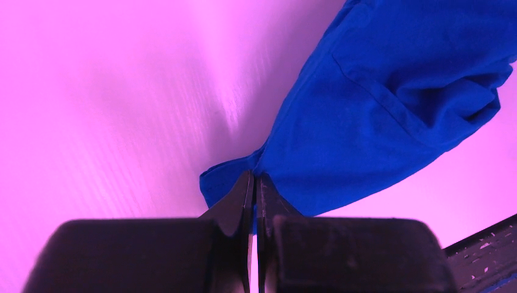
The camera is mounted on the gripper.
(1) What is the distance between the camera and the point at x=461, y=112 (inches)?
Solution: Depth: 7.6 inches.
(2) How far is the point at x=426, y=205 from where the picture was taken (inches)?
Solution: About 8.8 inches from the camera.
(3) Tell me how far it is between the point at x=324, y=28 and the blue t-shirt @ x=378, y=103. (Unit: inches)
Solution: Roughly 2.4 inches.
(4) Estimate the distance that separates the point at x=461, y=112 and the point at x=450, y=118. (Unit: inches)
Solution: It's about 0.4 inches.
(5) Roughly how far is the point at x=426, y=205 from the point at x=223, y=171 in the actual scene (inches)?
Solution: Straight line: 7.1 inches.
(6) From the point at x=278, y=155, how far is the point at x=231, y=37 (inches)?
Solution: About 3.0 inches apart.
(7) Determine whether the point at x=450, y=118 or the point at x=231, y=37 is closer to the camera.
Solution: The nearer one is the point at x=231, y=37.
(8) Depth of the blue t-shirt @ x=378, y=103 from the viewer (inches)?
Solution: Depth: 7.0 inches.
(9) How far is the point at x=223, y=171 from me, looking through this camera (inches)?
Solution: About 6.5 inches.
